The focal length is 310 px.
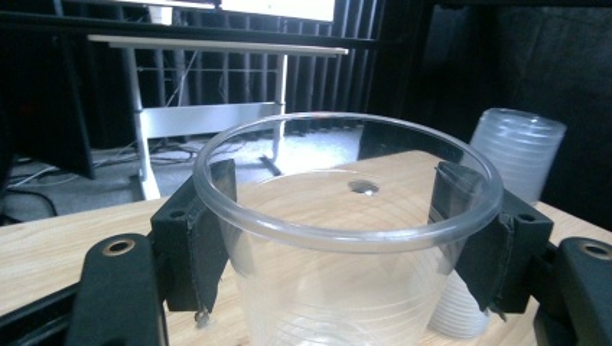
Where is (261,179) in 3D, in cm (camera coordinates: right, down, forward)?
(-1.9, 0.3, 13.3)

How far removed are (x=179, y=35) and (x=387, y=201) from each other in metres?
0.97

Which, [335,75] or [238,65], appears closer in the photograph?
[238,65]

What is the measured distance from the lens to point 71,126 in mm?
1317

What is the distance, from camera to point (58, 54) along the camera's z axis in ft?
3.90

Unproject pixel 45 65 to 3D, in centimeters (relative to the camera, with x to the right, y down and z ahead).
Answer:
(-103.9, -43.1, 124.1)

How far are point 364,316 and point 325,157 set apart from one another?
9.3cm

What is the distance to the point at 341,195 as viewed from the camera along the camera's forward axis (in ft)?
0.52

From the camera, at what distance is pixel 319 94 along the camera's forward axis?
2439 mm

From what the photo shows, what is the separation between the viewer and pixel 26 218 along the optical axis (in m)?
1.27

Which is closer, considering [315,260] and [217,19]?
[315,260]

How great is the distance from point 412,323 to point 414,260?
0.02 metres

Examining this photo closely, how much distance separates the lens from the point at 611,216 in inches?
41.45

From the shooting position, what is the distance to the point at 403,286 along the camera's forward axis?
69 millimetres

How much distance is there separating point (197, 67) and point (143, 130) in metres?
0.57

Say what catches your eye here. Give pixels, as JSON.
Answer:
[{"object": "clear cup", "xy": [347, 245]}]

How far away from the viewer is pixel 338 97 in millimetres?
2534

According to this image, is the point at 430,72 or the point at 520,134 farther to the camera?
the point at 430,72
